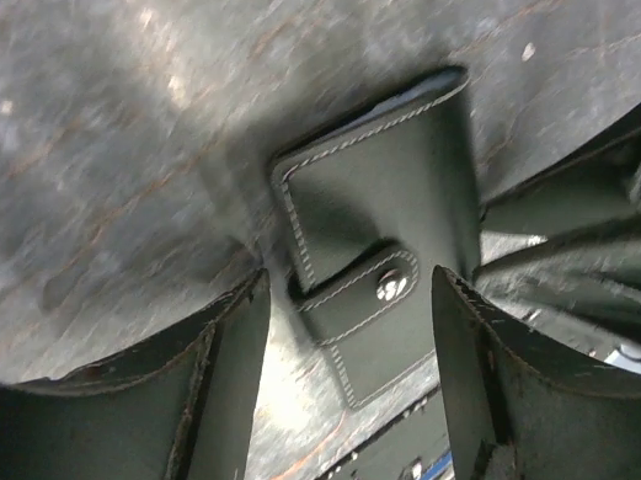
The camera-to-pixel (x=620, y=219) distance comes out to 144mm.
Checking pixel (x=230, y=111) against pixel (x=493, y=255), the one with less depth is pixel (x=230, y=111).
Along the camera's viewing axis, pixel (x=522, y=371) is 72mm out.
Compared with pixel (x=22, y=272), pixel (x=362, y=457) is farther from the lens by 112mm.
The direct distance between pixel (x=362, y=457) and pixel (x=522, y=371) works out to 176mm.
